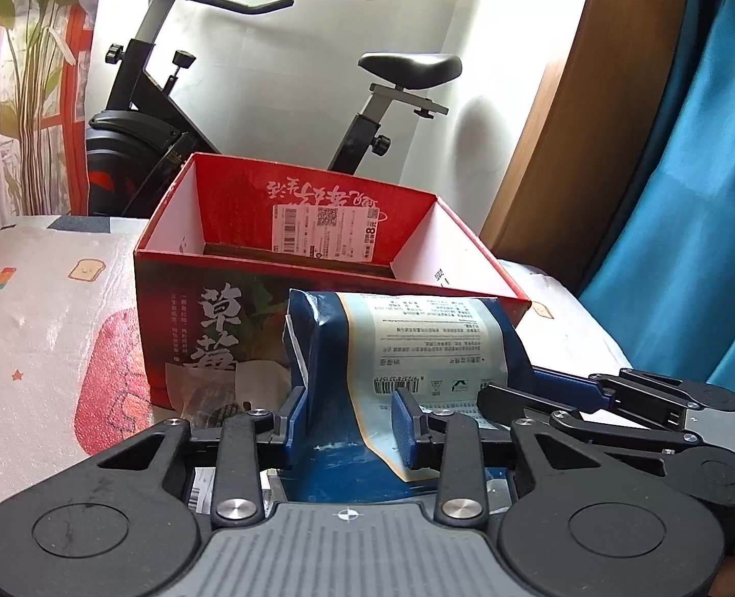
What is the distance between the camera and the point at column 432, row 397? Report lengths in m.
0.17 m
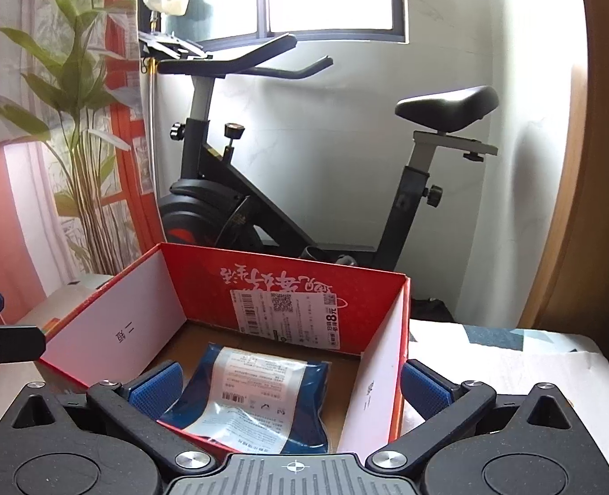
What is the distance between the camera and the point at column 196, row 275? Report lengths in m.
0.40 m
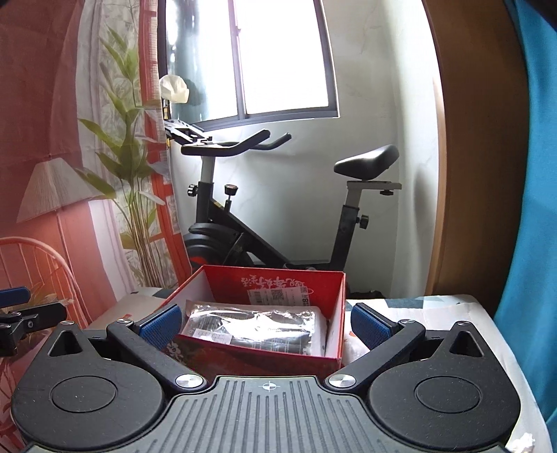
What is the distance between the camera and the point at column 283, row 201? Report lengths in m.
1.26 m
